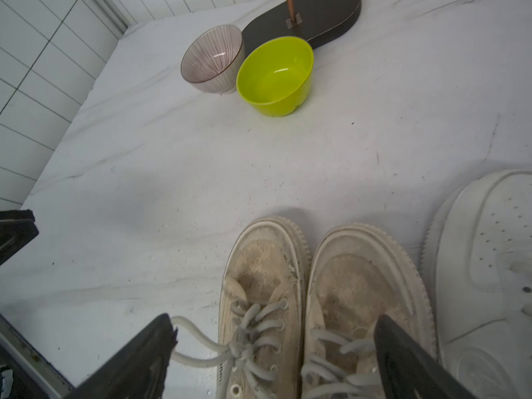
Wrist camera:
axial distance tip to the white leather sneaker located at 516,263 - 5 cm.
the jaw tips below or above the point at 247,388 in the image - Above.
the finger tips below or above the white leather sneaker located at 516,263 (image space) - Below.
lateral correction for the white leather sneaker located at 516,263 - 16 cm right.
